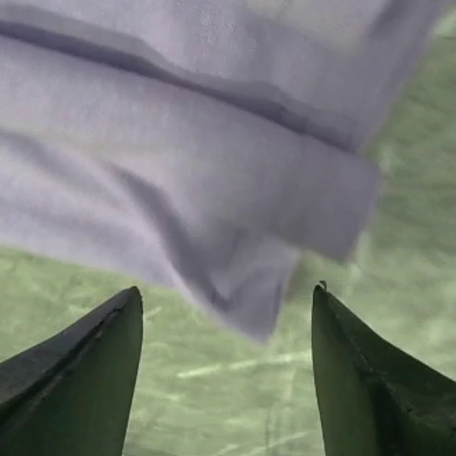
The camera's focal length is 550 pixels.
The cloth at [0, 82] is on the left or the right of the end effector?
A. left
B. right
A.

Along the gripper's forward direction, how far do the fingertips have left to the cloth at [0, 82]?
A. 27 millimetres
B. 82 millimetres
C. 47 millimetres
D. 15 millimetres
A.

